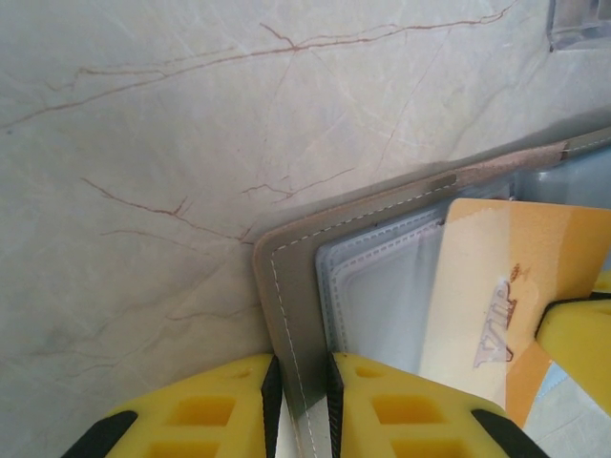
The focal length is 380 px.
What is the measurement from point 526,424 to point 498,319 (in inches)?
4.02

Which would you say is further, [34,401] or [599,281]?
[599,281]

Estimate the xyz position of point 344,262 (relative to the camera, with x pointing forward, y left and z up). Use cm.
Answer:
(8.5, -1.0, -0.7)

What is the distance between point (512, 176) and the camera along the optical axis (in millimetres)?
110

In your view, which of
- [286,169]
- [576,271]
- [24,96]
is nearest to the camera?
[24,96]

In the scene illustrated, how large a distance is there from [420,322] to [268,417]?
4.7cm

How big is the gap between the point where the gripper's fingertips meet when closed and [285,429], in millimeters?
17

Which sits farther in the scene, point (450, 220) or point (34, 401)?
point (450, 220)

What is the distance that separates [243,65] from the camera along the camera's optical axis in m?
0.069

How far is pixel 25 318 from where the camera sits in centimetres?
6.4

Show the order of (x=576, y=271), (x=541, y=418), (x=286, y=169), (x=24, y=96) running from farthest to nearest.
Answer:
(x=541, y=418) > (x=576, y=271) > (x=286, y=169) > (x=24, y=96)

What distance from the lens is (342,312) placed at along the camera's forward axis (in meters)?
0.087

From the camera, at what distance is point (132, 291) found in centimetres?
7.1

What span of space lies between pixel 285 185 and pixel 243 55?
2.6cm

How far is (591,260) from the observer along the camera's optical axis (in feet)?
0.334

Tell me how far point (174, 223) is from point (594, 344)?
11.2 cm

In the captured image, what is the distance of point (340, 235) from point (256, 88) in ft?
0.120

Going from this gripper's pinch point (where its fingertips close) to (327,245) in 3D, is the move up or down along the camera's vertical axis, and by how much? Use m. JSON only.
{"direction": "up", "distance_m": 0.032}

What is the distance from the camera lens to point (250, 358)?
0.275 feet

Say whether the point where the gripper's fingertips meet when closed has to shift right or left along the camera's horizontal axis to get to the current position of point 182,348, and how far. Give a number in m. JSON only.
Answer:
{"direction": "left", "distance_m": 0.026}

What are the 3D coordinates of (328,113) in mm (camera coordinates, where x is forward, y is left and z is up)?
(80, -6, 25)

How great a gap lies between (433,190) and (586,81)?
0.234 ft

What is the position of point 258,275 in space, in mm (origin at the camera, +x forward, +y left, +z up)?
(81, 9, -10)

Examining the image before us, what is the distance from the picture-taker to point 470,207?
0.310 ft

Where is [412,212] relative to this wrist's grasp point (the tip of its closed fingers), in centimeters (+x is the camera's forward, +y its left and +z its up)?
(0.1, -2.7, 4.0)

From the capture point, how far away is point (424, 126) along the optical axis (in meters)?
0.093
